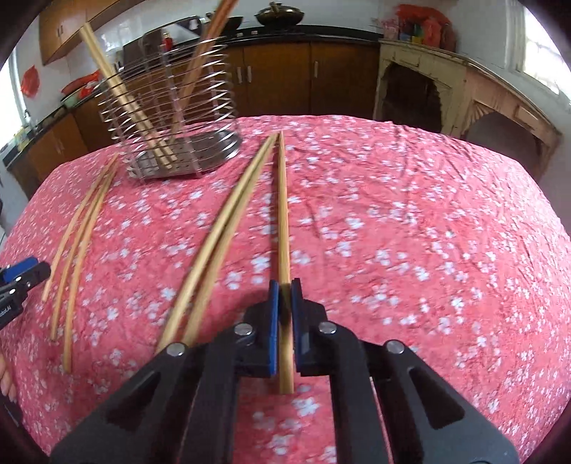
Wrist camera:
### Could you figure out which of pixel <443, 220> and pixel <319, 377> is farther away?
Pixel <443, 220>, it's more distant.

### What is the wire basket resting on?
The wire basket is on the table with the patterned cloth.

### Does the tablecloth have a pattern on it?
Yes, a pale floral pattern.

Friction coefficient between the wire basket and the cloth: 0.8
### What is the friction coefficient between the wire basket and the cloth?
0.8

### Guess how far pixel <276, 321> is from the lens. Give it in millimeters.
It's about 87 millimetres away.

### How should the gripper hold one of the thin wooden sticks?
Gently, near its middle, without bending it.

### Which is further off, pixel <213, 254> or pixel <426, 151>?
It would be pixel <426, 151>.

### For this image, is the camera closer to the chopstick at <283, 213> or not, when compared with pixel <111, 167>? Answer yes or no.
Yes.

